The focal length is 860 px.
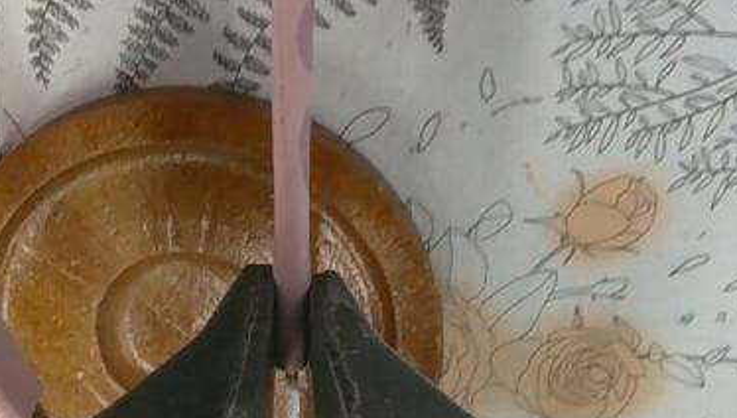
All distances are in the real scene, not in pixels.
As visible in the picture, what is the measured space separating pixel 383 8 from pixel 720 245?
0.089 meters

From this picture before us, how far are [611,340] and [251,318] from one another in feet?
0.357

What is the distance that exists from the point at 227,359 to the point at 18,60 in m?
0.101

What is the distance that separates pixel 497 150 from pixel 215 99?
59 mm

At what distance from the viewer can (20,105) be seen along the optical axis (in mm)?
172

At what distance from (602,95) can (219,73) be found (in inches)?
3.04

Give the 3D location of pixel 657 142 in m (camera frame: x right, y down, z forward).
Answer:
(0.059, -0.014, 0.180)

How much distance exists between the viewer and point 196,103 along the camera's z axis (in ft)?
0.530

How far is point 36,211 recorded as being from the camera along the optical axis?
0.560ft

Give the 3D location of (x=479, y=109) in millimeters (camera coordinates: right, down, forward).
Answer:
(22, -20, 176)

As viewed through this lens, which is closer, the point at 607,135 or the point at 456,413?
the point at 456,413

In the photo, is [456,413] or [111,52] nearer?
[456,413]

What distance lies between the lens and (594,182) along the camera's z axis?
0.599ft

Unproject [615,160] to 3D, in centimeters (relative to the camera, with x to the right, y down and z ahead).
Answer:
(5.1, -1.0, 18.1)

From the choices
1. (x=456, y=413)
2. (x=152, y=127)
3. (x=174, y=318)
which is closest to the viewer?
(x=456, y=413)

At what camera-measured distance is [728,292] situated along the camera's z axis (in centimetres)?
19.3

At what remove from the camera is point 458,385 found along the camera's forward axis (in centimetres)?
20.0

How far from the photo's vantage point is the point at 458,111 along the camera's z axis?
6.92 inches

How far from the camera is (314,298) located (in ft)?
0.429

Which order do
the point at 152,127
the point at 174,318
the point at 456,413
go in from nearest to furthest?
1. the point at 456,413
2. the point at 152,127
3. the point at 174,318

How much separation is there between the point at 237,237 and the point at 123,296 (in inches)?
1.15

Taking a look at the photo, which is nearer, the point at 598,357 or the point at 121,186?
the point at 121,186

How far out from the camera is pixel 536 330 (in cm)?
19.5
